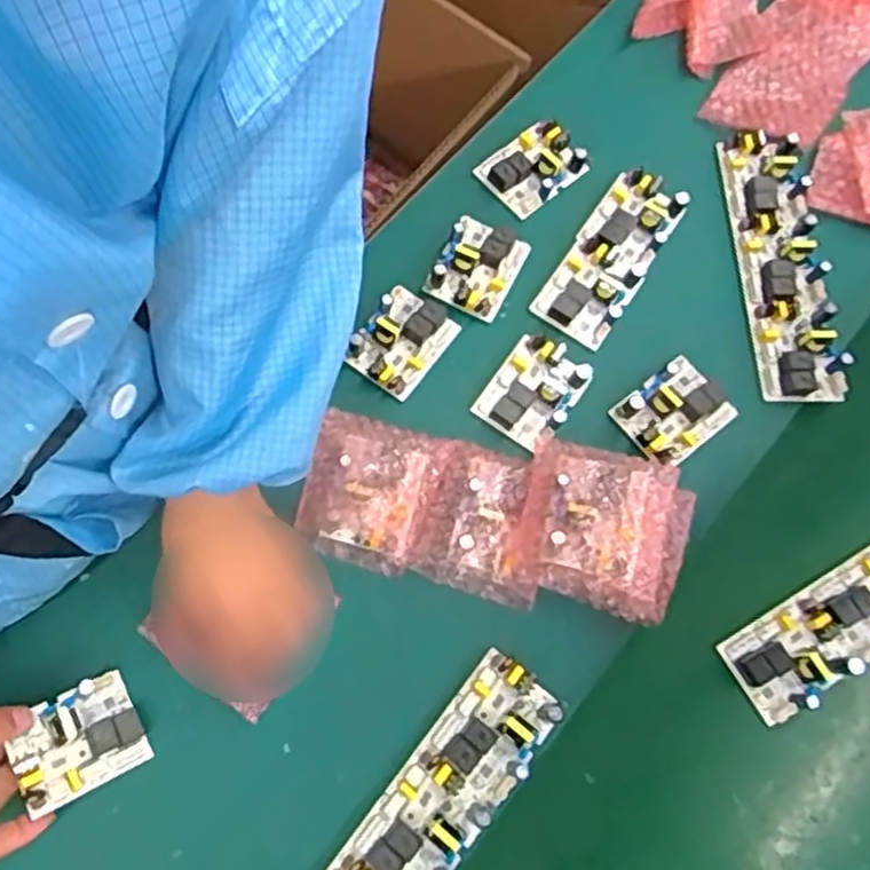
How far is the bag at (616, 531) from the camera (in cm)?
53.5
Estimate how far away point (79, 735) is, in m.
0.486
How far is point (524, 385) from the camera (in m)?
0.580
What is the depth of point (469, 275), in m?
0.616
